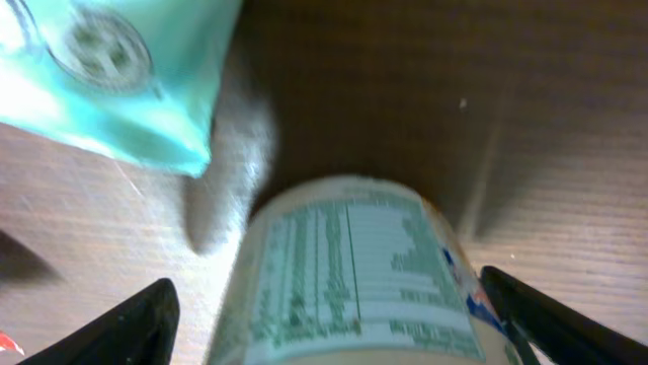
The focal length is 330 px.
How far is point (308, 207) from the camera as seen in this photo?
80 millimetres

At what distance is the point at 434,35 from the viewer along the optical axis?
0.072 meters

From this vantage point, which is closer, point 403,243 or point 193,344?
point 403,243

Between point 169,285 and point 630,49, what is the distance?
0.124 m

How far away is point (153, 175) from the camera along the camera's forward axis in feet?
0.302

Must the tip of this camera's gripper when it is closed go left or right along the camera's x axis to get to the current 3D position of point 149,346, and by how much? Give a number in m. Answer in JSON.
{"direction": "left", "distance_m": 0.039}

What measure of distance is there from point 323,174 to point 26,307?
127 millimetres

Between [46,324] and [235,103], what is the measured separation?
127mm

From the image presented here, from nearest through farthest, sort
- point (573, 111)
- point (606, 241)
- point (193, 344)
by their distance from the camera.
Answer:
point (573, 111) → point (606, 241) → point (193, 344)

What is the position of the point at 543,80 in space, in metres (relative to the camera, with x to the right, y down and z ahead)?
(0.053, -0.024, 0.078)

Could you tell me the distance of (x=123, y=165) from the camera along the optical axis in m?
0.090

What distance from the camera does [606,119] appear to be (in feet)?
0.270

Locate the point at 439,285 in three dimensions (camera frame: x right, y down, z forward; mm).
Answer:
(23, 20, 64)

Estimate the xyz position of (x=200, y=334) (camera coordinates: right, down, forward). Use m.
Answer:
(-0.049, 0.062, 0.133)

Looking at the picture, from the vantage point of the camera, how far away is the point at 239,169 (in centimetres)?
9.1

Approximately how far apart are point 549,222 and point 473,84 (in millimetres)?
55

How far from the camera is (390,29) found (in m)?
0.072

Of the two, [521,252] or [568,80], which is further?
[521,252]

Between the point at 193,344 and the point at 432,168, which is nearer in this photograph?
the point at 432,168

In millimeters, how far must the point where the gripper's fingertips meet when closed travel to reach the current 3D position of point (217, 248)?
38

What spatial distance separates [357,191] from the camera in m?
0.085

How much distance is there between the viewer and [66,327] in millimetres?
131

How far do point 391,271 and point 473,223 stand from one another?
5.2 centimetres

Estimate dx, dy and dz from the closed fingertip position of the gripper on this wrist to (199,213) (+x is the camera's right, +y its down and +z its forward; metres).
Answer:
(-0.036, -0.025, 0.005)

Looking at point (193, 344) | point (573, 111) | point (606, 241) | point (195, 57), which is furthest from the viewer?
point (193, 344)

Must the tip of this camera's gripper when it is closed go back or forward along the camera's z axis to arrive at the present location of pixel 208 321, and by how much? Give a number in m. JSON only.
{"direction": "forward", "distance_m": 0.034}

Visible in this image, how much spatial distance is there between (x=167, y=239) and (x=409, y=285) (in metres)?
0.079
